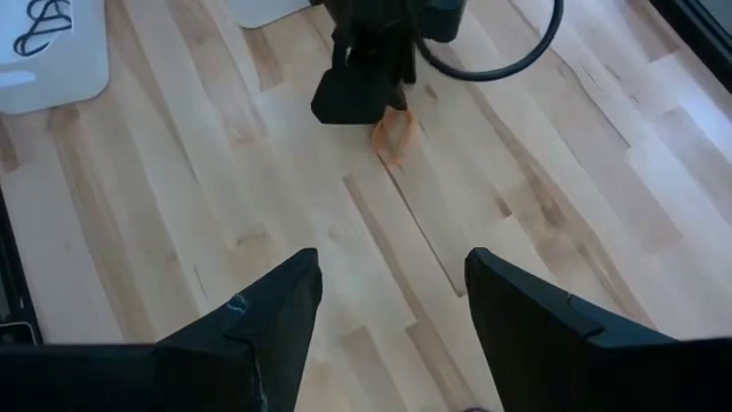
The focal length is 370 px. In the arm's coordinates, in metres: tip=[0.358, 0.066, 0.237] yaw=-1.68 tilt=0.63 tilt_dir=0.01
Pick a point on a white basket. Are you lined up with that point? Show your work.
White basket: at (49, 79)
Where the gripper would land if lowered vertically: (398, 295)
Error right in the image ≈ -0.338 m
Error up in the image ≈ 0.204 m
Image right, in the arm's axes = (cos(yaw), sin(yaw)) = (cos(-1.68), sin(-1.68)) = (-0.109, -0.994)
Image up, in the arm's axes = (-sin(yaw), cos(yaw)) = (0.994, -0.109)
Move = error right × image right + error up × image up = -0.338 × (-0.109, -0.994) + 0.204 × (0.994, -0.109) = (0.240, 0.314) m
Goal = tip + move = (0.358, 0.066) + (0.240, 0.314) = (0.598, 0.380) m
Length of the move = √(0.240² + 0.314²) = 0.395 m
Lined up (within 0.02 m)? 0.395 ≥ 0.02, so no
